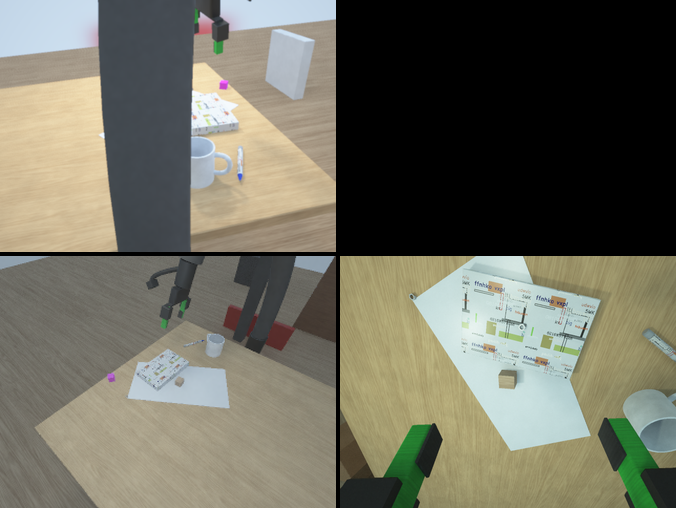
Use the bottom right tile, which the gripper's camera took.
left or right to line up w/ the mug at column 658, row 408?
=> Right.
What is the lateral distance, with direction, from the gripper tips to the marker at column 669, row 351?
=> 23.8 cm right.
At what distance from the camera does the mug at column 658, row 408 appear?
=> About 28.4 cm.
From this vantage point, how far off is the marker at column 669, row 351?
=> About 28.3 cm.
